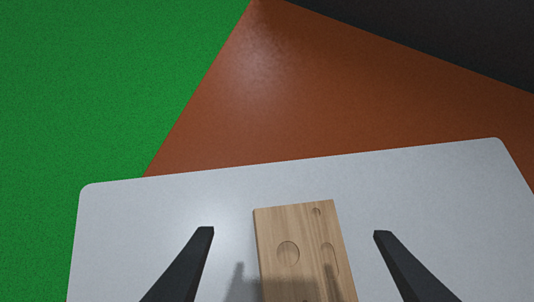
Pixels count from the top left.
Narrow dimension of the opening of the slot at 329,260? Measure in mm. 18 mm
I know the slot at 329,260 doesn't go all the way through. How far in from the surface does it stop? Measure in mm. 3 mm
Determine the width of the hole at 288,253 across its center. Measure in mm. 29 mm
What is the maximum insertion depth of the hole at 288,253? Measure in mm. 6 mm
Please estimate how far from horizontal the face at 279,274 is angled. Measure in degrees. 0°
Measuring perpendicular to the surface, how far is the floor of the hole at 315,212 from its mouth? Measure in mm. 4 mm
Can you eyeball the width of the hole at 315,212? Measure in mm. 13 mm
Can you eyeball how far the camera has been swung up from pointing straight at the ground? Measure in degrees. 25°
